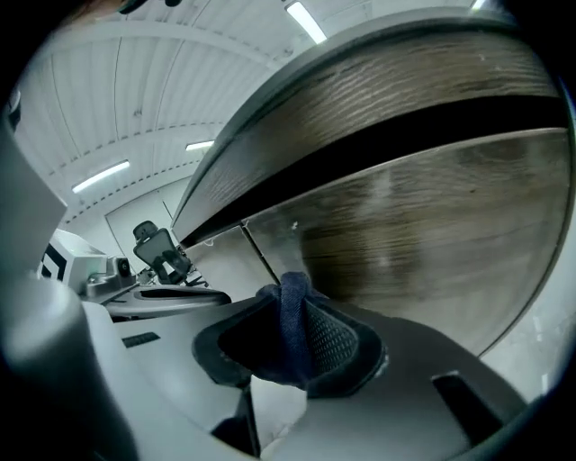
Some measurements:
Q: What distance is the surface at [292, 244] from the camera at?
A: The image puts the surface at [292, 244] at a depth of 145 mm.
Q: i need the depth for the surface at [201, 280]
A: The surface at [201, 280] sits 1835 mm from the camera.
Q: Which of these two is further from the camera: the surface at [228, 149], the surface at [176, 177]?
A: Of the surface at [228, 149] and the surface at [176, 177], the one farther from the camera is the surface at [176, 177].
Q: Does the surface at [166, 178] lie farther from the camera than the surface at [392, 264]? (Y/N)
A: Y
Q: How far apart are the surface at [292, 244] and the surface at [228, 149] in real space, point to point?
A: The distance from the surface at [292, 244] to the surface at [228, 149] is 118 mm.
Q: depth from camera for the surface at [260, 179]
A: The surface at [260, 179] appears at a camera distance of 118 mm.
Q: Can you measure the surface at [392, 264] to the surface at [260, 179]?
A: The distance of the surface at [392, 264] from the surface at [260, 179] is about 139 mm.
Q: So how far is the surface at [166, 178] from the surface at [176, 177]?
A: Measured point to point, the surface at [166, 178] and the surface at [176, 177] are 306 mm apart.
